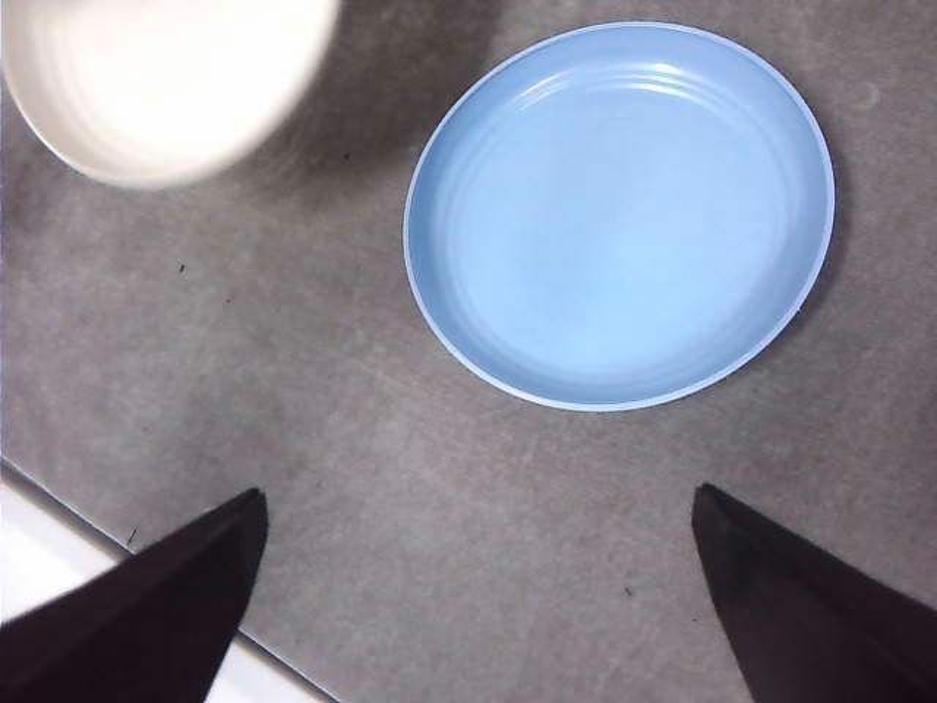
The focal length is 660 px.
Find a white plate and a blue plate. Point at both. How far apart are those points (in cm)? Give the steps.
White plate: at (161, 81), depth ~ 35.4 cm
Blue plate: at (621, 214), depth ~ 33.5 cm
Difference in the image plane ~ 25.3 cm
Depth difference = 35.4 - 33.5 = 1.9 cm
Straight-line distance = sqrt(difference in the image plane**2 + depth difference**2) = sqrt(25.3**2 + 1.9**2) = 25.4 cm
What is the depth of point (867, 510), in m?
0.27
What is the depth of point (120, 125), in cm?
34.6
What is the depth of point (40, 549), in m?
0.38
